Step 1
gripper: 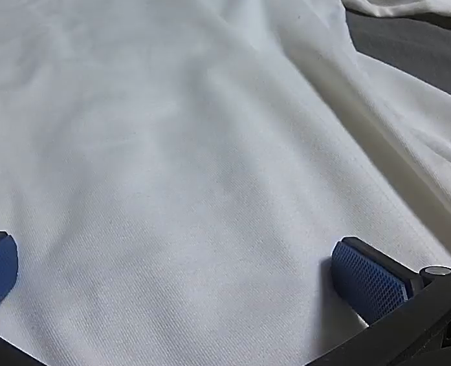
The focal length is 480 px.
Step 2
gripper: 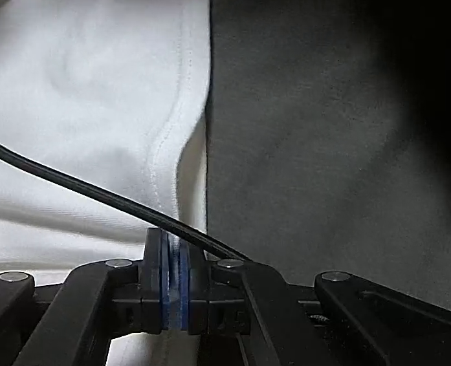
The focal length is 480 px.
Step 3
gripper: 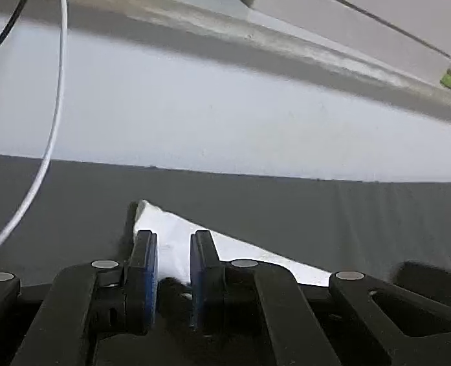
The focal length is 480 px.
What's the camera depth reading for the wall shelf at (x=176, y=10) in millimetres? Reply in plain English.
That's 301mm.
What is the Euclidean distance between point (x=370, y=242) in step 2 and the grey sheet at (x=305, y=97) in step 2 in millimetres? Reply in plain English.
I'd say 62mm.
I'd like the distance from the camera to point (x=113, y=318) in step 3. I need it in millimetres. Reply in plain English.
Depth: 101mm.
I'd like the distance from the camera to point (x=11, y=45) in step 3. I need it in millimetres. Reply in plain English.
Point (x=11, y=45) in step 3 sits about 285mm away.
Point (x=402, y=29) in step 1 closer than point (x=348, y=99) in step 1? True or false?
false
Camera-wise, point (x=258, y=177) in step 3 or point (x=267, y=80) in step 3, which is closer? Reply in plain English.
Point (x=267, y=80) in step 3, I think.
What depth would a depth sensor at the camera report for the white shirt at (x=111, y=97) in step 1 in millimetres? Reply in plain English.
Roughly 194mm from the viewpoint.
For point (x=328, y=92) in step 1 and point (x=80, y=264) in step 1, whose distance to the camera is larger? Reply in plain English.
Probably point (x=328, y=92) in step 1.
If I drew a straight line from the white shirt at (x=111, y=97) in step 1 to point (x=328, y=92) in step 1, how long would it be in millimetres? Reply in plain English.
I'd say 92mm.
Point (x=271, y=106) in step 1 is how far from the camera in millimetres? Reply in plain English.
Roughly 195mm.
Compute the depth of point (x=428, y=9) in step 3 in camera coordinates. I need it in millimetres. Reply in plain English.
Roughly 441mm from the viewpoint.
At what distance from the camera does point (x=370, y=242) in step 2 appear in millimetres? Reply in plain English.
Looks like 152mm.
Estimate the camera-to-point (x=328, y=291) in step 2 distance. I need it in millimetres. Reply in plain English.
Roughly 94mm.
